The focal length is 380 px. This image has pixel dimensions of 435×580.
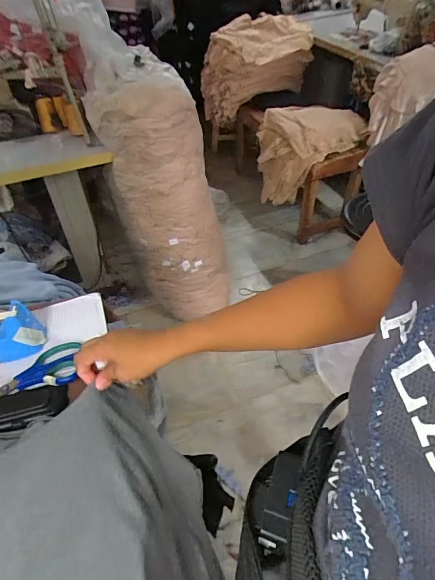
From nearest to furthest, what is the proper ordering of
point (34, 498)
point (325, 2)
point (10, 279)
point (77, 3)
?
point (34, 498) → point (10, 279) → point (77, 3) → point (325, 2)

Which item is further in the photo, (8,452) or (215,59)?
(215,59)

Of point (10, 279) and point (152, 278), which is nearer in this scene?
point (10, 279)

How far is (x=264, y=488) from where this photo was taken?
0.356 m

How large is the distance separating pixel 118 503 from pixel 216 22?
243.5 cm

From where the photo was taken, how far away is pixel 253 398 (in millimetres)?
1436

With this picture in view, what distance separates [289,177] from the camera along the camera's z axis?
173.3 centimetres

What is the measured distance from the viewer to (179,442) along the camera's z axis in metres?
1.313

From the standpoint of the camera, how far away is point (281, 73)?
206.1 cm

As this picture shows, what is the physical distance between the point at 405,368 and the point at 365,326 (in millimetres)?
213

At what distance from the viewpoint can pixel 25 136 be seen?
53.04 inches

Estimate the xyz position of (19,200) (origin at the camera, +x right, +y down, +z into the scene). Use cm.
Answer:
(-91.7, -41.5, 174.8)

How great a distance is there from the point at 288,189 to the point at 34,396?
59.21 inches

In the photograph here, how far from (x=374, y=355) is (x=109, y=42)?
4.409 feet

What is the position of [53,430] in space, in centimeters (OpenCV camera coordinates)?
(-18.7, 16.0, 43.0)

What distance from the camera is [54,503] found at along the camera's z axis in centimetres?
39.3

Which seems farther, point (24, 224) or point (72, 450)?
point (24, 224)

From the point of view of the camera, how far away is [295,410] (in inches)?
53.94

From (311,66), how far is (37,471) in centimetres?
241.4

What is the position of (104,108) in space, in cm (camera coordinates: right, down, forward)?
(-33.7, -54.2, 113.4)

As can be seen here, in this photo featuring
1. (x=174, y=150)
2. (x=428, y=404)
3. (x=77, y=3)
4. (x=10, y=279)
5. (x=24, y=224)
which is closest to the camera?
(x=428, y=404)

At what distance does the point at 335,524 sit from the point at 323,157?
1667 mm

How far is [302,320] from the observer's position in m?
0.404
